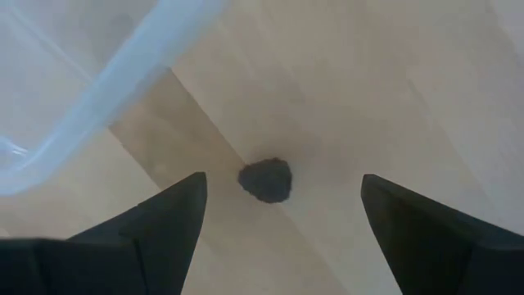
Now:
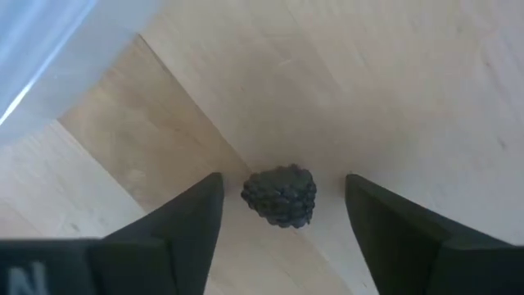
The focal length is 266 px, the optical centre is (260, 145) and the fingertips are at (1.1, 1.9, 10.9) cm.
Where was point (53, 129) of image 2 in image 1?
[105, 135]
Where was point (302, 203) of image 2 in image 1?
[283, 185]
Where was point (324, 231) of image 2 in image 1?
[298, 205]
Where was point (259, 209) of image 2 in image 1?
[251, 190]
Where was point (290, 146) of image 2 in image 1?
[272, 145]
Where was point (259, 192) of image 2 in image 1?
[251, 178]
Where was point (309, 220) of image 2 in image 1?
[288, 197]
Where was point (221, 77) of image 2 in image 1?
[224, 99]
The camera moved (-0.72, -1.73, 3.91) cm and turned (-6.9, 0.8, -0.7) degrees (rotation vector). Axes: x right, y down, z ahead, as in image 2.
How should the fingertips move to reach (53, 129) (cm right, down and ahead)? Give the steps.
Match in image 1: (105, 135)
Lens distortion: small
Without the rotation = (105, 135) rotated by (6.9, -0.8, 0.7) degrees = (98, 100)
Parallax in x = 98 - 53 = 45 px
Pixels from centre = 98 - 260 = -162 px
Depth = (focal length · move right - pixels from centre · move ahead) / parallax = (266 · (-0.72) - (-162) · 3.91) / 45 = (-191.52 - (-633.42)) / 45 = 441.9 / 45 = 9.8 cm
Right of the camera = (x - centre x) · depth / focal length = (53 - 260) · 9.8 / 266 = -7.6 cm
Down from the camera = (y - centre y) · depth / focal length = (129 - 145) · 9.8 / 266 = -0.6 cm
Offset = (right, down, depth) - fingertips = (-7.6, -0.6, 9.8) - (1.1, 1.9, 10.9) = (-8.7, -2.5, -1.1) cm
Would the fingertips close on that exact spot? no
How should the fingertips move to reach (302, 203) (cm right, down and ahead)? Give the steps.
Match in image 1: (283, 185)
Lens distortion: small
Without the rotation = (283, 185) rotated by (6.9, -0.8, 0.7) degrees = (279, 153)
Parallax in y = 153 - 203 = -50 px
Pixels from centre = 153 - 145 = 8 px
Depth = (focal length · move down - pixels from centre · move ahead) / parallax = (266 · (-1.73) - 8 · 3.91) / (-50) = (-460.18 - 31.28) / (-50) = -491.46 / (-50) = 9.8 cm
Right of the camera = (x - centre x) · depth / focal length = (302 - 260) · 9.8 / 266 = 1.5 cm
Down from the camera = (y - centre y) · depth / focal length = (203 - 145) · 9.8 / 266 = 2.1 cm
Offset = (right, down, depth) - fingertips = (1.5, 2.1, 9.8) - (1.1, 1.9, 10.9) = (0.4, 0.2, -1.1) cm
Would the fingertips close on that exact spot? yes
